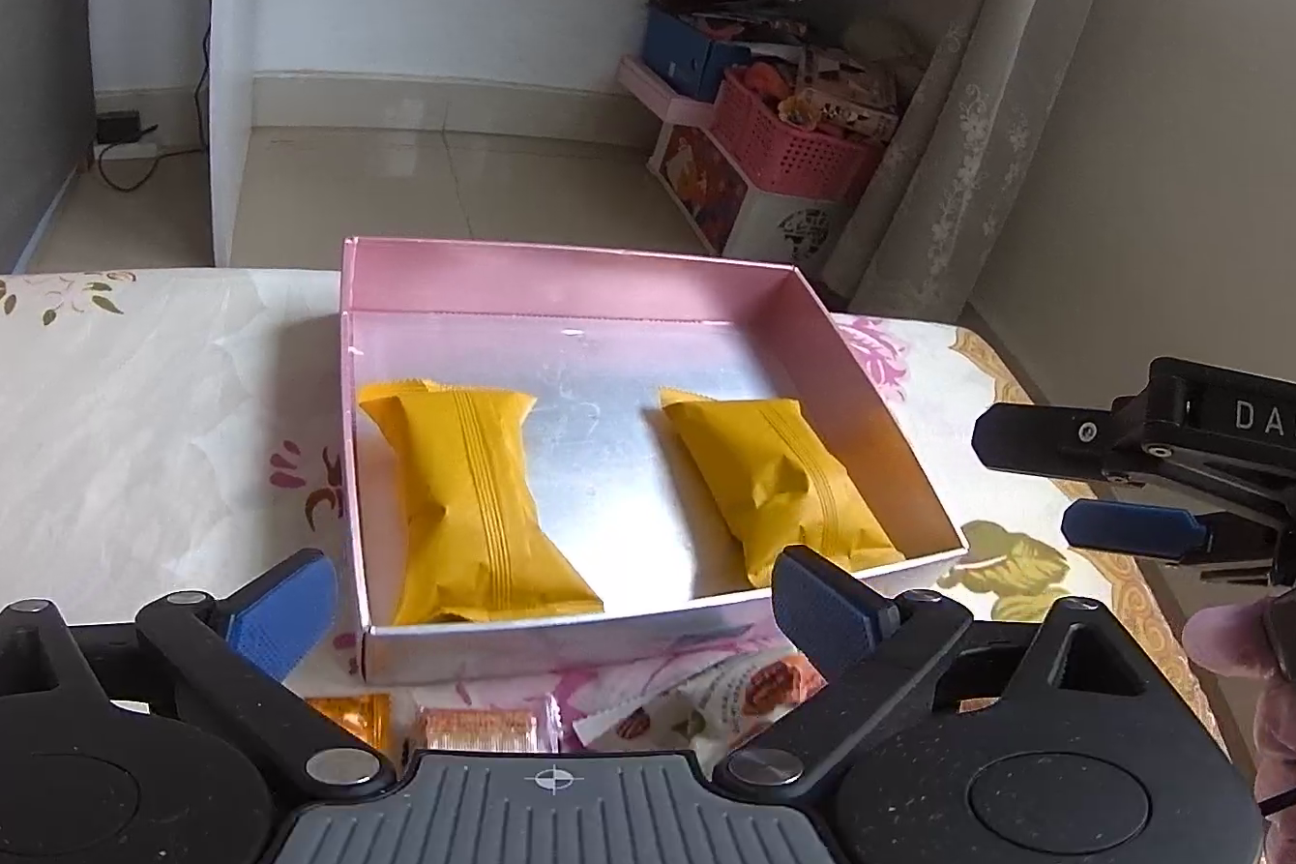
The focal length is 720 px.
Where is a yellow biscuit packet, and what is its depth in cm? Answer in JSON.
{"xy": [780, 491], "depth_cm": 28.5}
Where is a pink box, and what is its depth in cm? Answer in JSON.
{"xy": [586, 329], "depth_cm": 38.6}
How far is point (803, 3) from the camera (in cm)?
100.1
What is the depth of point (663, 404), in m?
0.34
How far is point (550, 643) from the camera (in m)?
0.23
